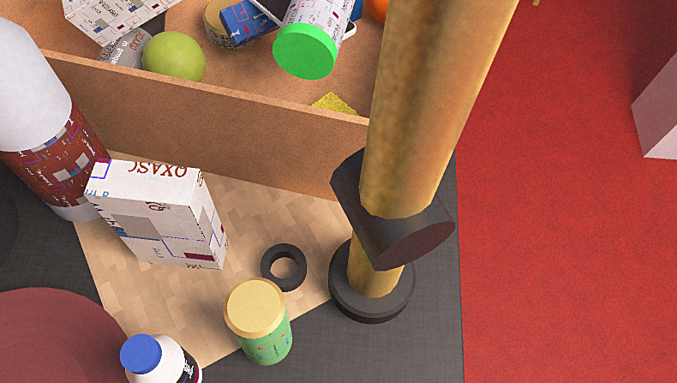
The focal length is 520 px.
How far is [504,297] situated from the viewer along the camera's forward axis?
1.52 meters

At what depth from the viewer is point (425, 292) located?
1.933 ft

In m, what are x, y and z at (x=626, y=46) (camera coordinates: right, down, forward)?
(1.113, -0.561, 2.008)

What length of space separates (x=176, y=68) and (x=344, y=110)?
0.22 meters

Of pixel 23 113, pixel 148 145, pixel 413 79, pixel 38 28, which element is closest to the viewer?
pixel 413 79

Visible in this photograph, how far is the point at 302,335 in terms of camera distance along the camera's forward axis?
562 millimetres

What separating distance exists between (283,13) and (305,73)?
11.5 cm

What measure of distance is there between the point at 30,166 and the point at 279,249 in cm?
26.4

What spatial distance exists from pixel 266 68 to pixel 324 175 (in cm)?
22.9

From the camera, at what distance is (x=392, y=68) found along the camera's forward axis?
0.835 ft

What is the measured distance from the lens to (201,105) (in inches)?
20.65

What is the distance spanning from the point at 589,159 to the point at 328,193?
1.42 meters

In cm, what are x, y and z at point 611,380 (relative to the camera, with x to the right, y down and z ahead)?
(74.4, 51.4, 141.6)

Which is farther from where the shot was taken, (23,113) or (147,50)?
(147,50)

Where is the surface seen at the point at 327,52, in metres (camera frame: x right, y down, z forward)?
(-0.011, -0.145, 0.542)

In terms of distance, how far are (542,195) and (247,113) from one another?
54.70 inches

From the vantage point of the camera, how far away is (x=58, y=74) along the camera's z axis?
1.764 ft

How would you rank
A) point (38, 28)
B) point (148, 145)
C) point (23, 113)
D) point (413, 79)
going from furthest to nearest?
point (38, 28) → point (148, 145) → point (23, 113) → point (413, 79)

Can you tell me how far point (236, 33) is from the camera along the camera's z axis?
0.67 m

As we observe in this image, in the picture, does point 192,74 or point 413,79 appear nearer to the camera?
point 413,79

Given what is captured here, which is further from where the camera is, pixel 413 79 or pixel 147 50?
pixel 147 50

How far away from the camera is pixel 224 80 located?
2.362 ft

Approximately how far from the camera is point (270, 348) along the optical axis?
0.48 m
